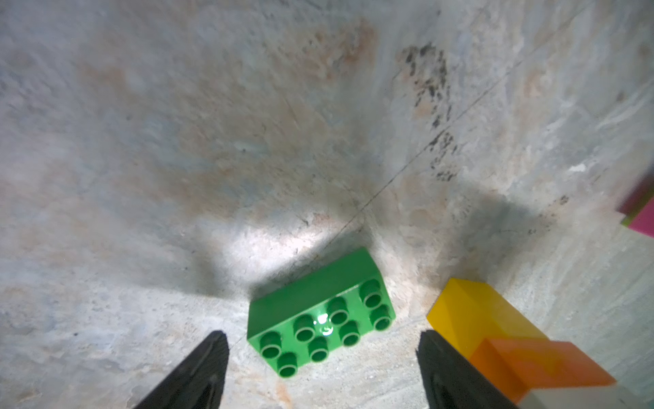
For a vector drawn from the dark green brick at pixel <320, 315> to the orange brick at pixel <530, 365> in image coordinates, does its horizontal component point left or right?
right
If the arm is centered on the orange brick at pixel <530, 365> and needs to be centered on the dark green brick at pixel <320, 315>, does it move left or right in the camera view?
left
